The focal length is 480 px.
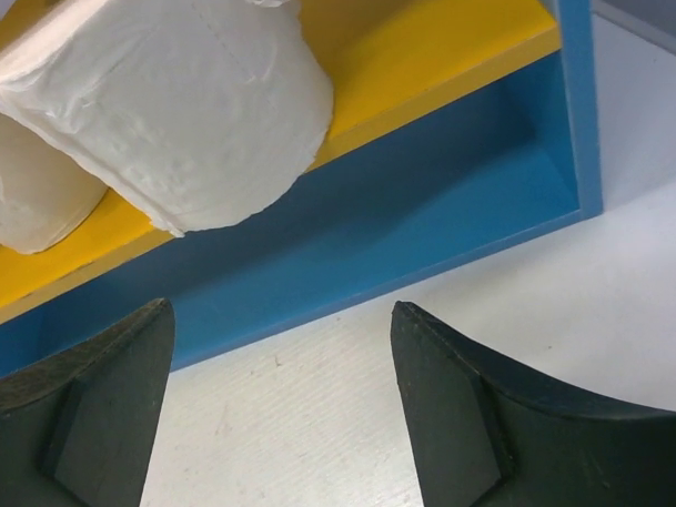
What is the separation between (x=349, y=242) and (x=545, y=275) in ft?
0.426

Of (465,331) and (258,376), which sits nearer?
(465,331)

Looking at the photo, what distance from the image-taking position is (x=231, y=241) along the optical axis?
40.9cm

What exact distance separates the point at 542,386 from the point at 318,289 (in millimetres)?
263

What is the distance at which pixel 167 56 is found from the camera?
0.495ft

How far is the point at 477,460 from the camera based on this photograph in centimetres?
8.4

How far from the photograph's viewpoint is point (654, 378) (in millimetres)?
245

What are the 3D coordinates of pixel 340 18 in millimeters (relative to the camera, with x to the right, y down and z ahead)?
(1, -125, 256)

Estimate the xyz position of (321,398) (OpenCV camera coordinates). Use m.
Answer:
(-0.011, 0.094, 0.313)

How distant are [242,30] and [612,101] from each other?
267 mm

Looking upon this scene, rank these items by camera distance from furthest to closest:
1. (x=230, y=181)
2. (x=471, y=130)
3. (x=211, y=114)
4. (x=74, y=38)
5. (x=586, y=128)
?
(x=471, y=130)
(x=586, y=128)
(x=230, y=181)
(x=211, y=114)
(x=74, y=38)

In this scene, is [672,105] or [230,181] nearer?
[230,181]

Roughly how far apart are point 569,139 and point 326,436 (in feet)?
0.704

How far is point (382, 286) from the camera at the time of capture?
1.071ft

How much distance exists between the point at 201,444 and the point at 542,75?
0.310 meters

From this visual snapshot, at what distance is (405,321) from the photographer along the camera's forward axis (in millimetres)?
134

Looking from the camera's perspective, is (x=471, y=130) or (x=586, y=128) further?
(x=471, y=130)

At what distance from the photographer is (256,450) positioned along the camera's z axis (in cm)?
31.4

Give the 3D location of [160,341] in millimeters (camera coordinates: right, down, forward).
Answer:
(-49, 24, 128)

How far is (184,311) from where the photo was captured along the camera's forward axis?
39.2cm

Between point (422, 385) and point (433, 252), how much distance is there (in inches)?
8.23

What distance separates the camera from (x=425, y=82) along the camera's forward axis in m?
0.205

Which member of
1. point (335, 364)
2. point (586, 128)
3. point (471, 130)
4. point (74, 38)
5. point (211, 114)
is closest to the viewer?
point (74, 38)
